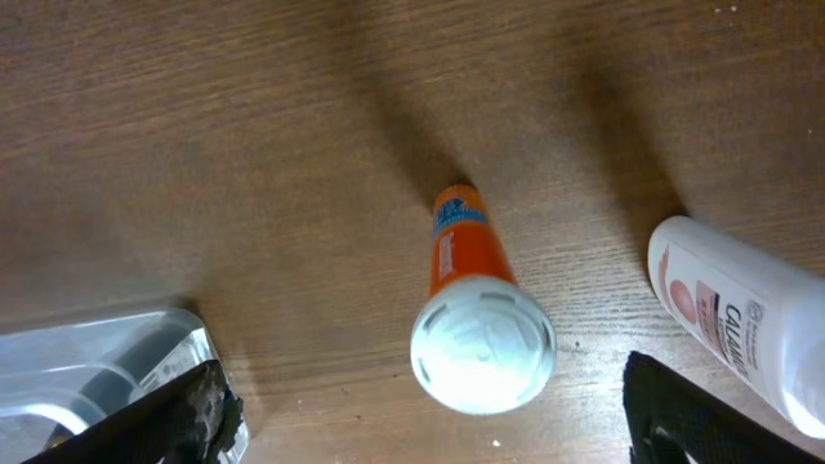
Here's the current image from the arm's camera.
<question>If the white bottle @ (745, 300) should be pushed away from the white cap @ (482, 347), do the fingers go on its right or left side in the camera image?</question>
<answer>left</answer>
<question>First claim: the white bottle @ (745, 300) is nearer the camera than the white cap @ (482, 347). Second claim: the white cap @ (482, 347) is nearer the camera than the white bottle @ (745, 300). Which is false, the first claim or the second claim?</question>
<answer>the first claim</answer>
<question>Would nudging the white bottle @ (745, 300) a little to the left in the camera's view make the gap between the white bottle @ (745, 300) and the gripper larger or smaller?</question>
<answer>smaller</answer>
